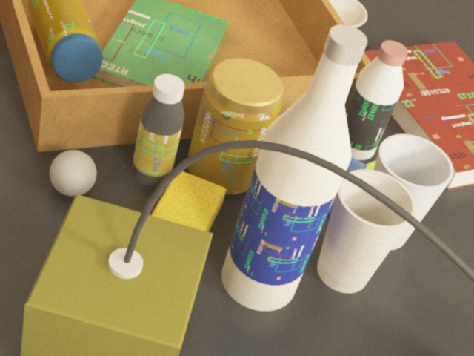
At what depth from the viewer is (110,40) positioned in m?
1.079

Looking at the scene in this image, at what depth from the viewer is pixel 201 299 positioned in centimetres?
85.3

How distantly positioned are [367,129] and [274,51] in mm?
210

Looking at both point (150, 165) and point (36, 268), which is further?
point (150, 165)

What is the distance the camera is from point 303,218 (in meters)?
0.768

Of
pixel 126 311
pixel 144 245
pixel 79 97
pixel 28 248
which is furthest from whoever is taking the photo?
pixel 79 97

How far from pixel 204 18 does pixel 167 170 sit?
29.7 cm

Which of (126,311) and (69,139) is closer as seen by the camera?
(126,311)

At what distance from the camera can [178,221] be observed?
2.869ft

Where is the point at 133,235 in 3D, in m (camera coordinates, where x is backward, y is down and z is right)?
(-0.709, 0.046, -0.083)

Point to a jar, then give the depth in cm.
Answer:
(67, 38), 96.6 cm

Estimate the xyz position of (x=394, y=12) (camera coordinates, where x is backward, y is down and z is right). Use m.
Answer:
(-1.302, -0.242, 0.231)

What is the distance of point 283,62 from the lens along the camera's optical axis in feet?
3.772

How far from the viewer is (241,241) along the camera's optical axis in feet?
2.684

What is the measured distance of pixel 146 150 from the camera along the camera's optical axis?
91.3cm

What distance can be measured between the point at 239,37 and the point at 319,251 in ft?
1.195

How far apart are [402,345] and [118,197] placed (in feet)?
1.066

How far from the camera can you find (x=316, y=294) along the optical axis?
888mm
